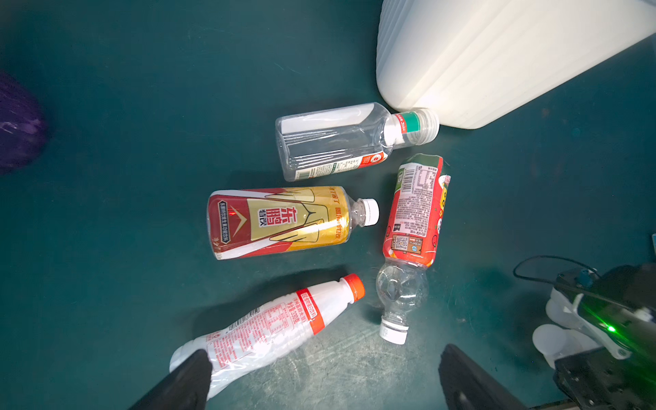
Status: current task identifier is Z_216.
Estimate, in the real 3D scene, the distance from the gold-and-red bottle near <281, 221> to pixel <331, 26>. Report lengths in cm. Answer: 28.4 centimetres
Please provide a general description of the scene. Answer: Several plastic bottles with differing labels lie on their sides on a dark green surface. A large white ribbed object stands at the top right, and dark equipment with a glowing green light is visible at the lower right. Part of a purple object appears at the left edge, and two dark gripper fingers are visible at the bottom.
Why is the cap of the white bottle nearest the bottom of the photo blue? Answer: The cap is orange-red, not blue.
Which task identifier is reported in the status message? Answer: The reported task identifier is Z_216.
Depth to pixel <105, 257>, please. Report lengths in cm. Answer: 25.0 centimetres
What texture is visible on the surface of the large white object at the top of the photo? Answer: Its surface has a ribbed texture of long, parallel ridges.
Camera-to-pixel <507, 157> range? Report lengths in cm. Answer: 36.6 centimetres
